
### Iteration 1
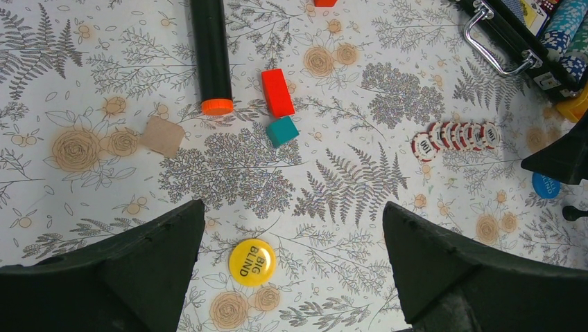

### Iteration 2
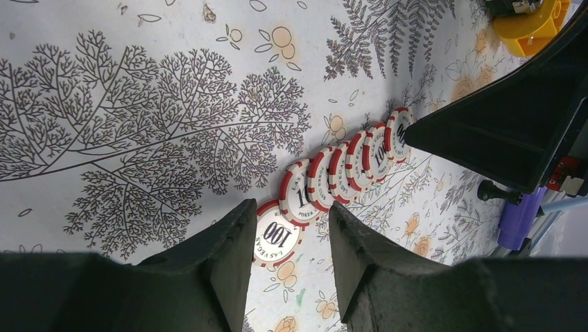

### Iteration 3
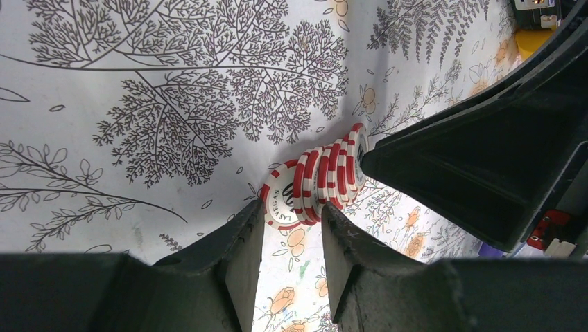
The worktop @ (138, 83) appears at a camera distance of 10.4 cm.
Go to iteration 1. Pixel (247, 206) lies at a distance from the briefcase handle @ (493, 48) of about 44.2 cm.
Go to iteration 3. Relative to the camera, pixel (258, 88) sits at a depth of 13.2 cm.
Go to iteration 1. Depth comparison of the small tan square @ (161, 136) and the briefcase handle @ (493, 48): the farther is the briefcase handle.
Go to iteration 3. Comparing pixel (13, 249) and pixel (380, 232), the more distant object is pixel (380, 232).
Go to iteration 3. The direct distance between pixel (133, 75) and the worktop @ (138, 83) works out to 0.3 cm.
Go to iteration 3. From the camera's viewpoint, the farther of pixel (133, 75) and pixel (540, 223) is pixel (540, 223).
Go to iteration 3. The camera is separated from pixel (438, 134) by 13.5 cm.
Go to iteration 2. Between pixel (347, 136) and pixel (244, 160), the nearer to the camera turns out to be pixel (244, 160).
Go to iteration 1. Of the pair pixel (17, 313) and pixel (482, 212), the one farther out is pixel (482, 212).
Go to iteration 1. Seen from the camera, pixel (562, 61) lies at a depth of 44.1 cm.
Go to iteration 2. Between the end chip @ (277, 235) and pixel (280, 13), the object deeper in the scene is the end chip @ (277, 235).
